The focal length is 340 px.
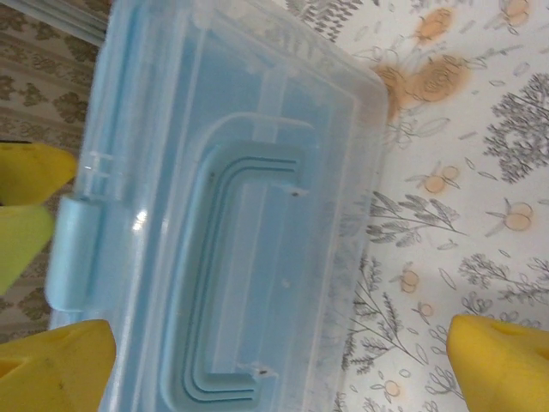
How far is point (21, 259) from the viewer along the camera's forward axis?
15.2 centimetres

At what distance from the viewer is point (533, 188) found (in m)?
0.172

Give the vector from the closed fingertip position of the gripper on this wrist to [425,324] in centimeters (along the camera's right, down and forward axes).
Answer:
(8.7, 3.5, 10.6)

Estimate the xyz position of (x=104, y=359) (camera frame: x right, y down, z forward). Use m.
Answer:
(-0.047, 0.041, 0.089)

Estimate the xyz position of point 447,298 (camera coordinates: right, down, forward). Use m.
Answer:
(0.099, 0.054, 0.193)

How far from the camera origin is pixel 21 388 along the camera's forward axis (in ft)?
0.204

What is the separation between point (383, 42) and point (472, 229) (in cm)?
14.6

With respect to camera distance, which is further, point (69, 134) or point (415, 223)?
point (69, 134)

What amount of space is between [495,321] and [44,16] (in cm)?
88.8

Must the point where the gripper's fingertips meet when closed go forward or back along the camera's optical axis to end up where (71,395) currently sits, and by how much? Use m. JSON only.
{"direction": "back", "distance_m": 0.017}

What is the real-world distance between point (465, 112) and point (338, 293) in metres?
0.140

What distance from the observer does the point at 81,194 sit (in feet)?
0.500

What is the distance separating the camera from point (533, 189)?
0.172 metres

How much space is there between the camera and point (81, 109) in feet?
2.430

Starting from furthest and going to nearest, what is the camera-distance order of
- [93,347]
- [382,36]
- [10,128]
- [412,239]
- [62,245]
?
[10,128], [382,36], [412,239], [62,245], [93,347]

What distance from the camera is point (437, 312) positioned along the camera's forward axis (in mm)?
195

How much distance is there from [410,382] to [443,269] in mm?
71

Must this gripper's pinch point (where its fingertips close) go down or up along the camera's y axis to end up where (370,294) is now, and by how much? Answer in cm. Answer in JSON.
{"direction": "down", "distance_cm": 2.4}

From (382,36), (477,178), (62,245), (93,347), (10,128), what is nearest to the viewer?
(93,347)

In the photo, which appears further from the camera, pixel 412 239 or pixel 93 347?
pixel 412 239

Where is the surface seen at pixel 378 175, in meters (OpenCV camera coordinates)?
(0.070, -0.021, 0.232)

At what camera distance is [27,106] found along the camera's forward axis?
26.27 inches

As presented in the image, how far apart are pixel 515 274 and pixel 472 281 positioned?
0.068 feet

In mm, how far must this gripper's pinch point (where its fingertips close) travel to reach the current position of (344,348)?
160

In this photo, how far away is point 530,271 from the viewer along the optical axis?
0.168 meters

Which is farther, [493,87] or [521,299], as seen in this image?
[493,87]
